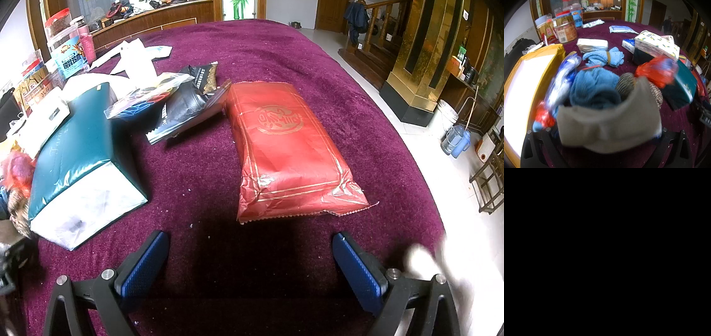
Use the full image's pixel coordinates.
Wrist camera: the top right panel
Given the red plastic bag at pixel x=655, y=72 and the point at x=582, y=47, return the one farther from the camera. The point at x=582, y=47
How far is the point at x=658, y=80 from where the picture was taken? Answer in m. 0.080 m
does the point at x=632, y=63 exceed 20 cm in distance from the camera No
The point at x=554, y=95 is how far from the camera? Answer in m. 0.081 m
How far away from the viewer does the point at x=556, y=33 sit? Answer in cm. 18.5 cm
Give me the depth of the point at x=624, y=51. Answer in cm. 19.2 cm
